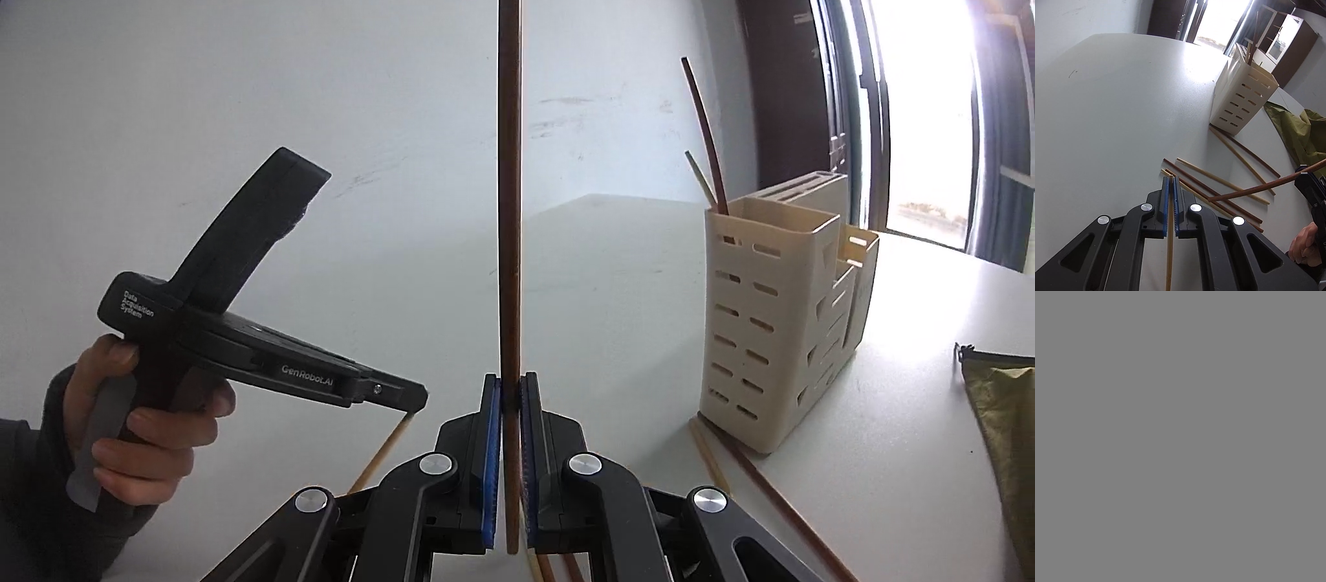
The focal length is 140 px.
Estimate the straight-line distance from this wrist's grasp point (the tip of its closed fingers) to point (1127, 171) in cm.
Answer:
11.9

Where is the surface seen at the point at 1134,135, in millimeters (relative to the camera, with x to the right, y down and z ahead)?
(-89, -21, 259)

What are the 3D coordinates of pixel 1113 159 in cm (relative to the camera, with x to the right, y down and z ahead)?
(-11.7, 2.5, 22.1)

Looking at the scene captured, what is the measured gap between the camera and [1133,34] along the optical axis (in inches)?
21.75

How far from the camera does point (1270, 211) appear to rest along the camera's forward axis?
0.261 meters

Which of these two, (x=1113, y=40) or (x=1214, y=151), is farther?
(x=1113, y=40)

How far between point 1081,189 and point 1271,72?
246.7cm

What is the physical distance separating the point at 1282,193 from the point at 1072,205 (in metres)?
0.490

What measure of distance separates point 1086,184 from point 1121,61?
0.411 metres

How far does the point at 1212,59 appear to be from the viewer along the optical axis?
548mm

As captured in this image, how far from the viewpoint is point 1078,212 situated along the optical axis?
0.509 ft

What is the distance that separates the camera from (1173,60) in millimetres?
453

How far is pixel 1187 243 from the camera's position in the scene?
0.188m

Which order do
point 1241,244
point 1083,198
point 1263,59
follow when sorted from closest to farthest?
point 1241,244 → point 1083,198 → point 1263,59

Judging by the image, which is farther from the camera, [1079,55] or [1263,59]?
[1263,59]

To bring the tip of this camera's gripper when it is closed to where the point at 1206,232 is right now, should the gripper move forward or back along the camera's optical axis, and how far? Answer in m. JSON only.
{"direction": "back", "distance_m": 0.072}

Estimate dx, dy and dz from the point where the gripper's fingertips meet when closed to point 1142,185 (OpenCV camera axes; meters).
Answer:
(-0.052, 0.028, 0.085)

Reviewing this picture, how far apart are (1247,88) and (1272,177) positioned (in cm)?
24.0

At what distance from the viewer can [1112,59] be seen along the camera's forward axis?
37.8 centimetres

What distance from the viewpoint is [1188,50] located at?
0.542 metres

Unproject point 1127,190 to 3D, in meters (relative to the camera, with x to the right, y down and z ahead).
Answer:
(-0.086, 0.072, 0.203)

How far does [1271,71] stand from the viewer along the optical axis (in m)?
1.589

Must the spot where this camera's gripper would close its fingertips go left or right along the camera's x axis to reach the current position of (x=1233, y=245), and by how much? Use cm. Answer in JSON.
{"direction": "right", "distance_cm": 4.0}

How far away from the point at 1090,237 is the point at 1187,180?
0.203 meters

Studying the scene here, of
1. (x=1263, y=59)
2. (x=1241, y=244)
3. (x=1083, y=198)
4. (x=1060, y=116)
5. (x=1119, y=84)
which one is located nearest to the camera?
(x=1241, y=244)

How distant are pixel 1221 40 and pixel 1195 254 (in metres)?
3.399

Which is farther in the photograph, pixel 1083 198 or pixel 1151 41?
pixel 1151 41
